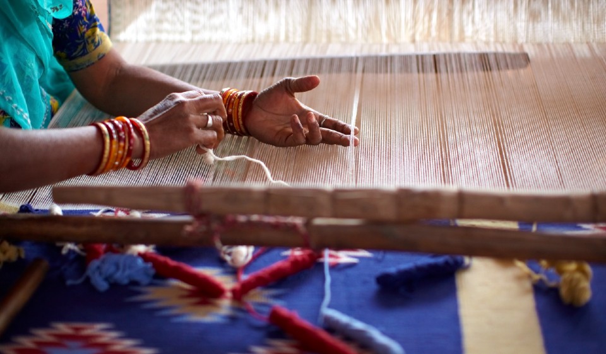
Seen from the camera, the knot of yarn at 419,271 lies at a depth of 1.32 meters.
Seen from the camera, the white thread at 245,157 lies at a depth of 1.59 meters.
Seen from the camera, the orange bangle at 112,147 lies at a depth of 1.42 meters.
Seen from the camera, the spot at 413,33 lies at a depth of 2.04 meters.
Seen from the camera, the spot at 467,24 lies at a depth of 2.02 meters.
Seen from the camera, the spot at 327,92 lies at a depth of 1.81 meters.
